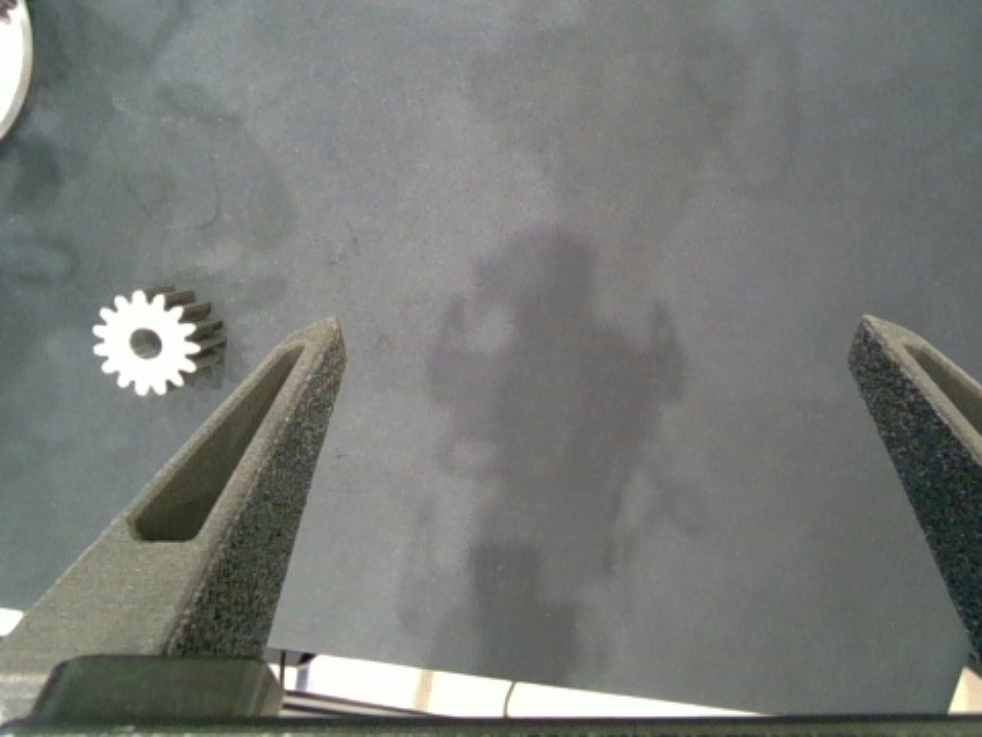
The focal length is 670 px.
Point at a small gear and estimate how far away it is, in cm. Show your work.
Position in the image: (162, 334)
Opposite edges: (131, 299), (183, 377)
Apparent size = √((183 − 131)² + (377 − 299)²) = 94 px
Physical size ≈ 4.3 cm
Depth = focal length × physical size / apparent size = 670 × 4.3 / 94 = 30.6 cm
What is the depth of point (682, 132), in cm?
32.9
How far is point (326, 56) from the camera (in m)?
0.320
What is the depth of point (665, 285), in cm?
34.4
